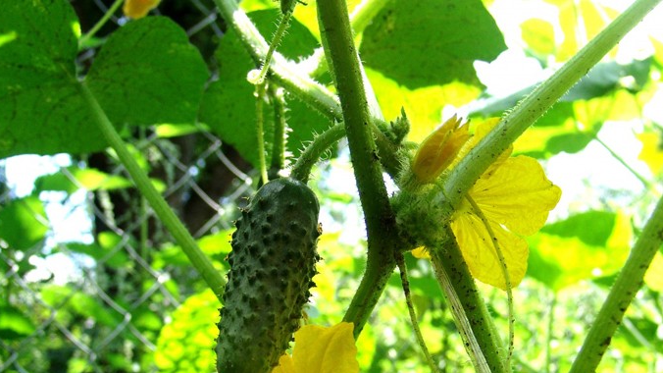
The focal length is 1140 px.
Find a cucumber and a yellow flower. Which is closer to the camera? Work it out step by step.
Cucumber: pixel (260, 307), depth ≈ 28.1 cm
Yellow flower: pixel (503, 212), depth ≈ 32.7 cm
Compare the depths: 28.1 < 32.7
Answer: cucumber
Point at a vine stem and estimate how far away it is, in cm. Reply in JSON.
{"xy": [154, 195], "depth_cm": 39.2}
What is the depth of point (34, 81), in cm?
45.0
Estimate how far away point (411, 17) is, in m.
0.427
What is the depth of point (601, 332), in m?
0.265
